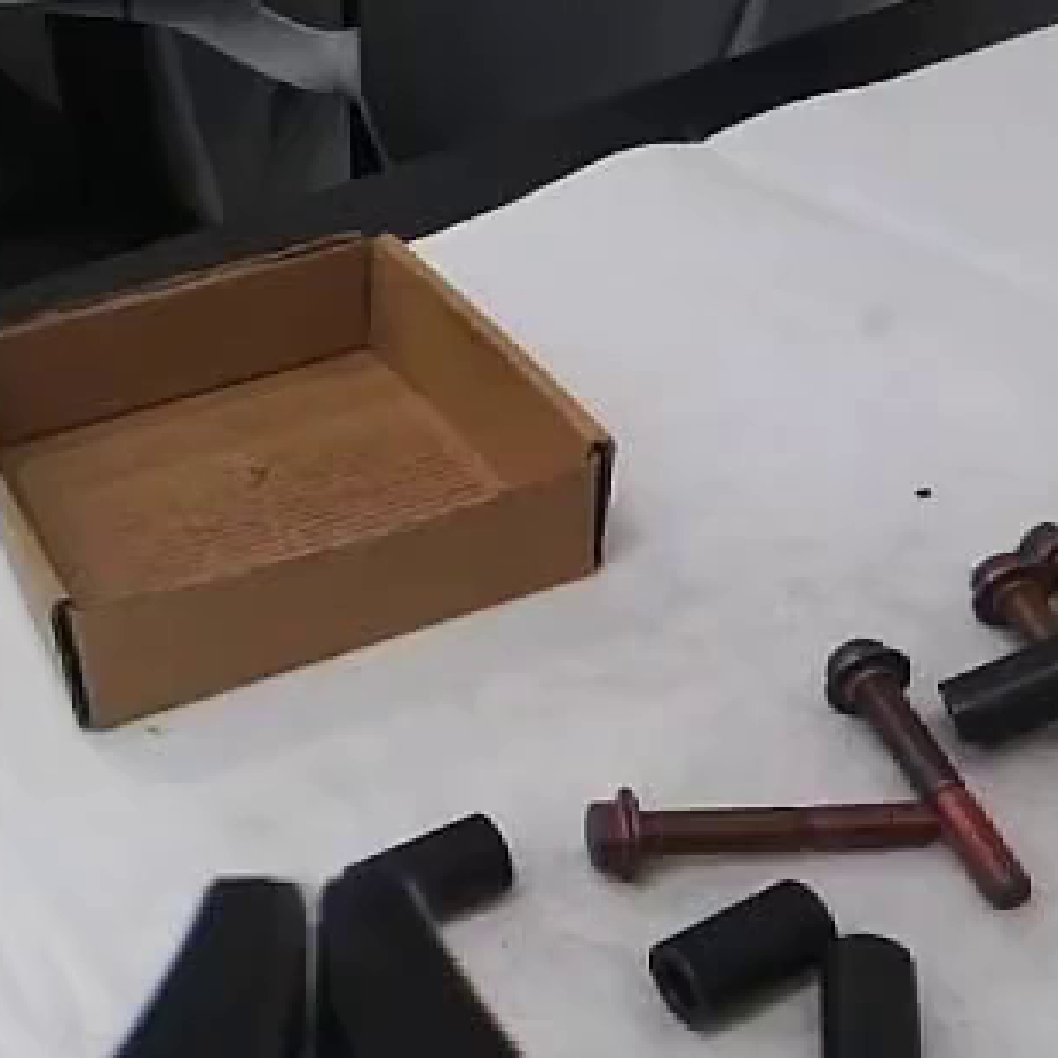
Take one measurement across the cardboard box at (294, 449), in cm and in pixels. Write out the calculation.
Physical size: about 15.4 cm
Endpoints: (4, 543), (537, 372)
Apparent size = sqrt((537 - 4)^2 + (543 - 372)^2) = 560 px
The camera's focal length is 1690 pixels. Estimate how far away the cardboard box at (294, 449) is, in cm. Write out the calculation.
Distance from the camera = focal length * physical size / apparent size = 1690 * 15.4 / 560 = 46.5 cm
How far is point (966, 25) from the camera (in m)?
0.77
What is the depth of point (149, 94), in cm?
216.1
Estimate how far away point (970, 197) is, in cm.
62.1
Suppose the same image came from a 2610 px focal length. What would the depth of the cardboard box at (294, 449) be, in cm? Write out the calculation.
Distance from the camera = focal length * physical size / apparent size = 2610 * 15.4 / 560 = 71.8 cm
